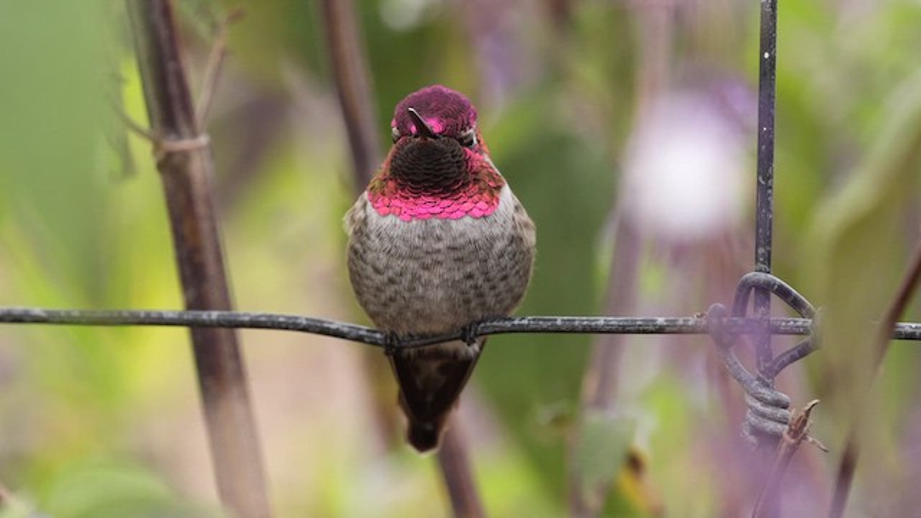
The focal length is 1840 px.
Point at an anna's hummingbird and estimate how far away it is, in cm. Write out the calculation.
Location: (438, 252)
Opposite edges: (429, 448), (441, 88)
Apparent span = √((441 − 429)² + (448 − 88)²) = 360 px
Physical span ≈ 7.7 cm
Depth = focal length × physical span / apparent span = 1840 × 7.7 / 360 = 39.4 cm
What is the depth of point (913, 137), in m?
0.26
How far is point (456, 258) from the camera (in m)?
0.39
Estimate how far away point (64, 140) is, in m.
0.18
